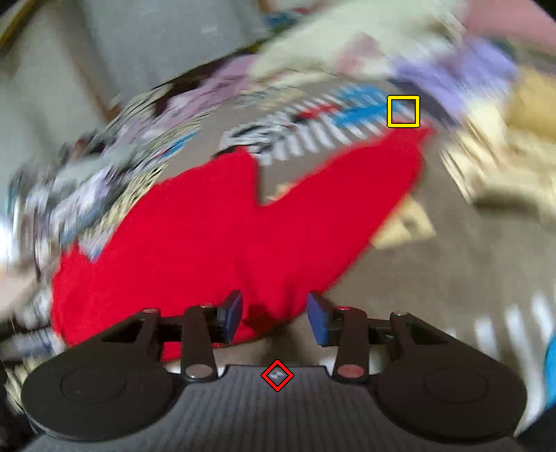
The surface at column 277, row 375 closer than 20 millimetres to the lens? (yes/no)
no

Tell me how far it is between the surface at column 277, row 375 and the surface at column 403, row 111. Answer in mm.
411 millimetres

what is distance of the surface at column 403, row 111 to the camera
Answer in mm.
335 millimetres

